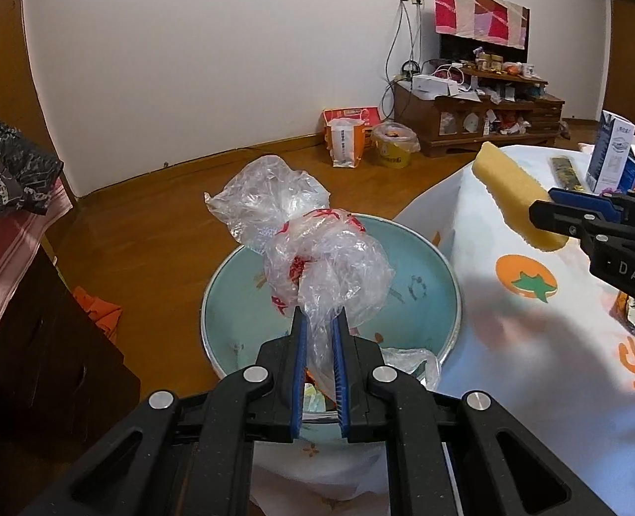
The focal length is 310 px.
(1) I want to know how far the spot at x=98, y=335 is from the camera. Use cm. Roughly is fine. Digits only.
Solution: 60
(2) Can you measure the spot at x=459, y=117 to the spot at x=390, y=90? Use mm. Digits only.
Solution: 530
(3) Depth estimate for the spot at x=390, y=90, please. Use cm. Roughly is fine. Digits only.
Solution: 183
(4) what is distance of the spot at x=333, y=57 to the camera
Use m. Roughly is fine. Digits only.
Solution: 1.61
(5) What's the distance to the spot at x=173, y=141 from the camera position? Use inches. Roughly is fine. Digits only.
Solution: 68
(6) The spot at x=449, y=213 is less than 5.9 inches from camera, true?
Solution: Nope.
